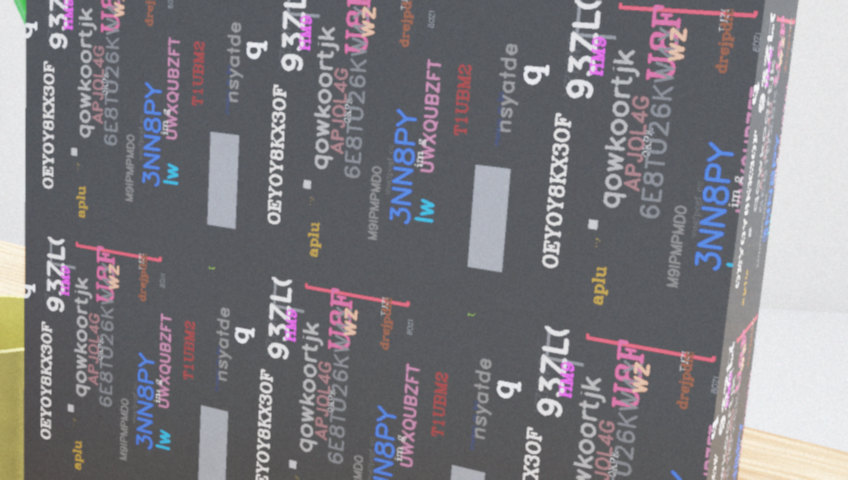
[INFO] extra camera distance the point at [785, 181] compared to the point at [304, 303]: 324.4 cm
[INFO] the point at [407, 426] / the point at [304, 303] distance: 4.4 cm
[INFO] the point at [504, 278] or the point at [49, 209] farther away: The point at [49, 209]
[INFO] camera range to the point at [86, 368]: 35.8 cm
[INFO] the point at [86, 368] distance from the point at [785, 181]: 343.7 cm
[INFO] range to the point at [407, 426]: 31.3 cm
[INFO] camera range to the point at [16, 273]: 86.1 cm
